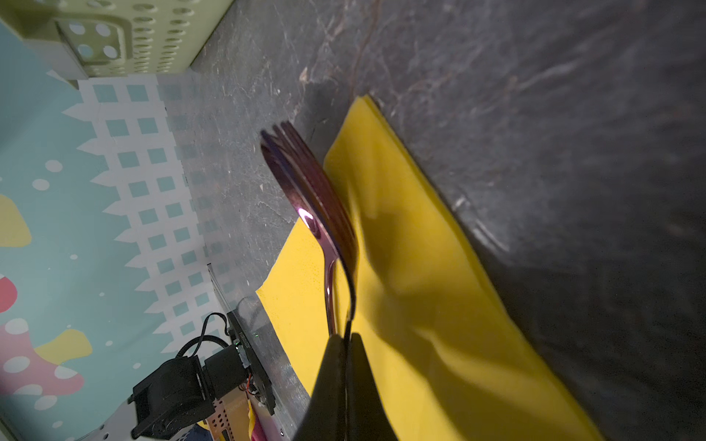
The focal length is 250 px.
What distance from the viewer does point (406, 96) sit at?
0.213 ft

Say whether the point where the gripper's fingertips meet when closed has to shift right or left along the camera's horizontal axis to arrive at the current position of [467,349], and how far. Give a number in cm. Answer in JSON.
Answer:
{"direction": "right", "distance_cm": 3.5}

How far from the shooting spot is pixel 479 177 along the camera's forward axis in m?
0.06

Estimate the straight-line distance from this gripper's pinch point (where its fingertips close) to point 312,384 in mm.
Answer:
122

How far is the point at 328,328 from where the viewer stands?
0.13 metres

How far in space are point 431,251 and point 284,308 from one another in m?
0.15

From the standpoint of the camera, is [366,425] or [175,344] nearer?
[366,425]

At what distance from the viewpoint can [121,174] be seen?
51.7 cm

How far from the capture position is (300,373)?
200mm

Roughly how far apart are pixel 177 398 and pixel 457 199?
0.45 metres

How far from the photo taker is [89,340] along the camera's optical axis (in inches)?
21.08

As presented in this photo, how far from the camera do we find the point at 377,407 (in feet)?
0.20

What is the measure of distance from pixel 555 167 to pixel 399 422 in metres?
0.11

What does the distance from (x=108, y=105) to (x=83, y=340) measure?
0.47 metres

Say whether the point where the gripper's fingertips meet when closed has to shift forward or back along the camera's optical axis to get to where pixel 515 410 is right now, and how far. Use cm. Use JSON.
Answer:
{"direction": "back", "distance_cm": 3.2}

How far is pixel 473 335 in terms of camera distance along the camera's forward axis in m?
0.07

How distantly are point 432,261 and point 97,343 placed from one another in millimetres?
791

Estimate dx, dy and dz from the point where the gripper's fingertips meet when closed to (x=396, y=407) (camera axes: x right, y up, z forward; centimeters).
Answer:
(2.2, -2.9, 1.2)

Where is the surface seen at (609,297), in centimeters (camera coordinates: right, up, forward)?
(4.7, -1.4, 4.4)

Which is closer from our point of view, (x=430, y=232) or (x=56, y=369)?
(x=430, y=232)

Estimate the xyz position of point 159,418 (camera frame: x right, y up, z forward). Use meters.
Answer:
(-0.248, -0.257, 0.326)

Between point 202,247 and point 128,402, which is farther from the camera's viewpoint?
point 202,247

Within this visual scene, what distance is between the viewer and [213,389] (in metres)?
0.37

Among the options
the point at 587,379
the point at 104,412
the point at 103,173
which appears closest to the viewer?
the point at 587,379

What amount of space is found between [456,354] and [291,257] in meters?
0.11

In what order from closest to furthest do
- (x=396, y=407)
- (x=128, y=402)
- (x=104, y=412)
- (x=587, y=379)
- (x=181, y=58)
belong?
(x=587, y=379)
(x=396, y=407)
(x=181, y=58)
(x=128, y=402)
(x=104, y=412)

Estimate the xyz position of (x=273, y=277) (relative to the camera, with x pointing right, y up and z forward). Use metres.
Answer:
(-0.057, -0.049, 0.193)
